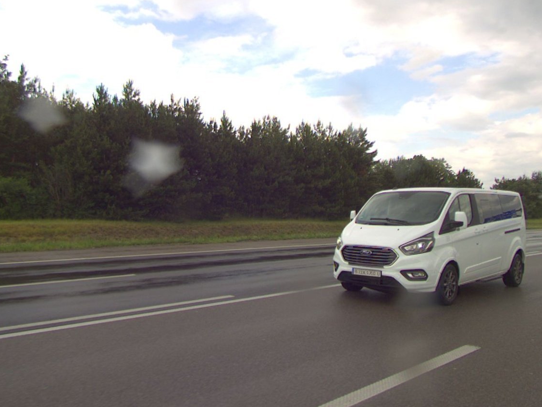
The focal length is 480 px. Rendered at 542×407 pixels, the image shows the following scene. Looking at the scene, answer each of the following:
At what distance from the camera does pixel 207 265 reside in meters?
12.4

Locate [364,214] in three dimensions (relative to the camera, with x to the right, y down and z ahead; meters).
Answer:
(1.86, 0.22, 9.97)

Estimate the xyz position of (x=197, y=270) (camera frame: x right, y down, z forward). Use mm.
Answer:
(-1778, 1562, 11419)

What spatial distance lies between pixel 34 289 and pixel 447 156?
7729cm

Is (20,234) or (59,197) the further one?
(59,197)

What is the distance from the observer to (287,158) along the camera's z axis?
41149 mm

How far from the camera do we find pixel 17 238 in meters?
19.6

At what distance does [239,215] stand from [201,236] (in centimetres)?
1461

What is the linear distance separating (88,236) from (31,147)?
372 inches

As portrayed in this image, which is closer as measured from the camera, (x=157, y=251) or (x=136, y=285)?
(x=136, y=285)

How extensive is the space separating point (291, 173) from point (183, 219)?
1227 centimetres

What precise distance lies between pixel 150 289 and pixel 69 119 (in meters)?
27.6

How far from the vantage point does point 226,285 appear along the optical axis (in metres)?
9.51

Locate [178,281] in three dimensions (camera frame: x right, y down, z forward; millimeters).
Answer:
(-1891, 1538, 9555)

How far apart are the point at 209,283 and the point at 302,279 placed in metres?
2.17

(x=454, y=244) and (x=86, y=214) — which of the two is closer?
(x=454, y=244)

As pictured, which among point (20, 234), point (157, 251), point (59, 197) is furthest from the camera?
point (59, 197)

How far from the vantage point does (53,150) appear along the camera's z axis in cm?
2554

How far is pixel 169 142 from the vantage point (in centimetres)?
2945

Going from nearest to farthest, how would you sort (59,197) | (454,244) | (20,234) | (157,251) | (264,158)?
(454,244) → (157,251) → (20,234) → (59,197) → (264,158)

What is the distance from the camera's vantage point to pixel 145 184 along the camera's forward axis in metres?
27.1

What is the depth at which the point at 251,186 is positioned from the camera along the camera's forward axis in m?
37.4

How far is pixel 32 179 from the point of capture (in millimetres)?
25513
